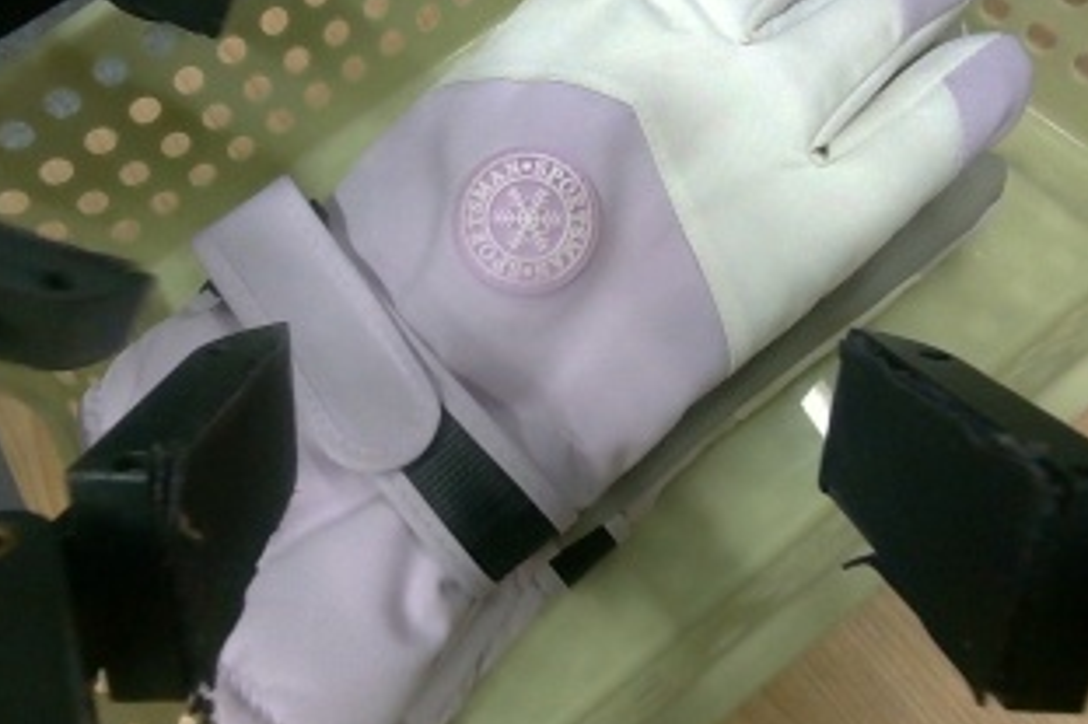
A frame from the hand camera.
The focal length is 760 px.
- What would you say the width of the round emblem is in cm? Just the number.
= 2.8
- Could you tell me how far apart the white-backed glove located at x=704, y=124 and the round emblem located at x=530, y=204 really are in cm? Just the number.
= 4.0
